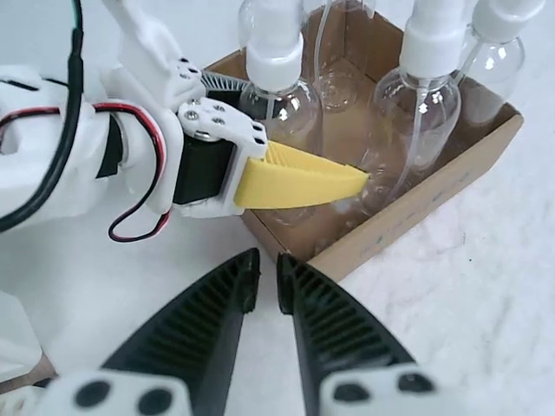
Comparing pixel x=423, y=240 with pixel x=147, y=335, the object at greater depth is pixel x=423, y=240.
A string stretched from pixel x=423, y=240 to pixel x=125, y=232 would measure 200 mm.
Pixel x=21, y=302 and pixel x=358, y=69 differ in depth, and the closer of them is pixel x=21, y=302.
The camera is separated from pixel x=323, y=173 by 173 mm.
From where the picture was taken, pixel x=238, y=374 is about 221 mm away.
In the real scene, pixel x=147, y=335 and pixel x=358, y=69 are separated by 298 mm, point to point.
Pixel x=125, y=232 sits 275 mm from the camera.
